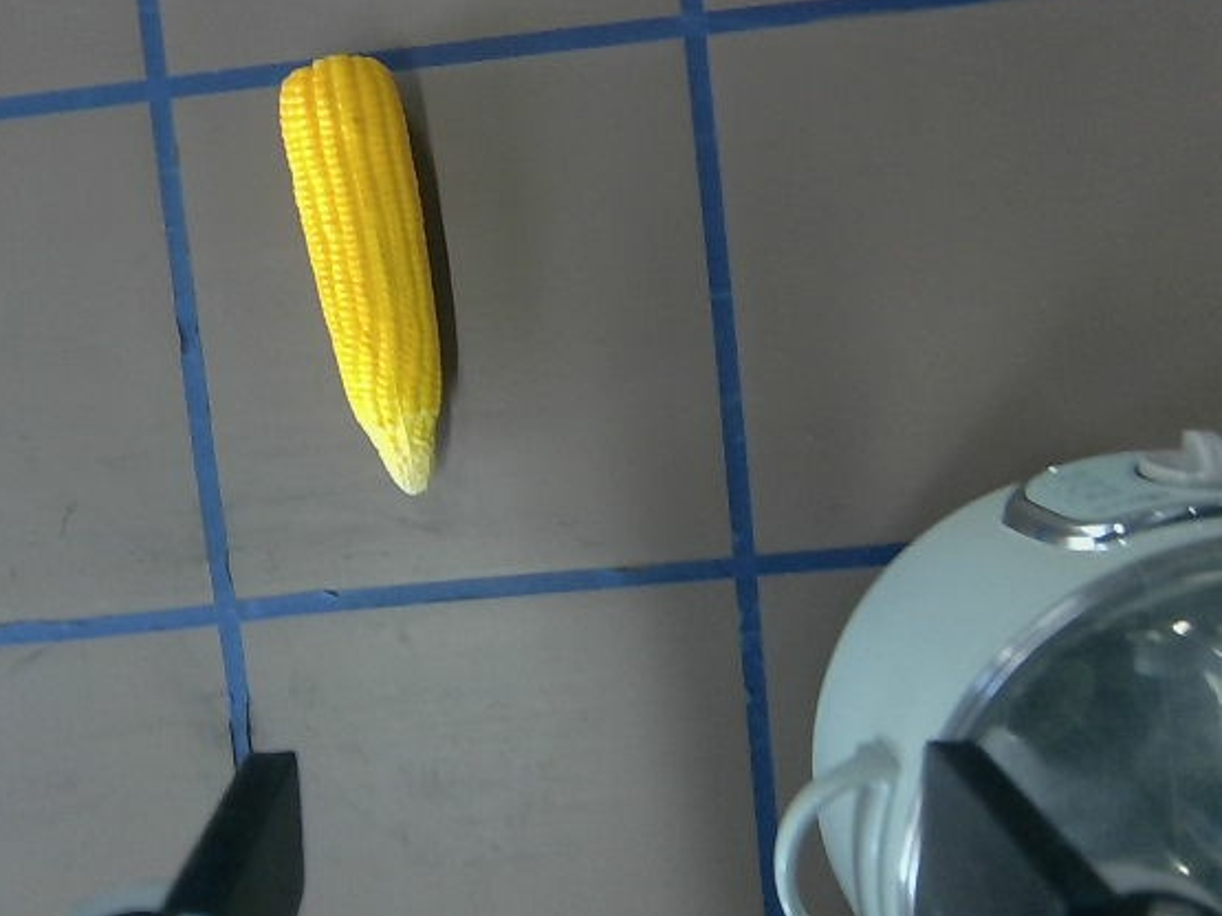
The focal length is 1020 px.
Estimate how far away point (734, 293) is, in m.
0.45
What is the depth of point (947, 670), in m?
0.33
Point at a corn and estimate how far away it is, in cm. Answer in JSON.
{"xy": [337, 104], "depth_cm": 41.0}
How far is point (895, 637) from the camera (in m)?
0.38
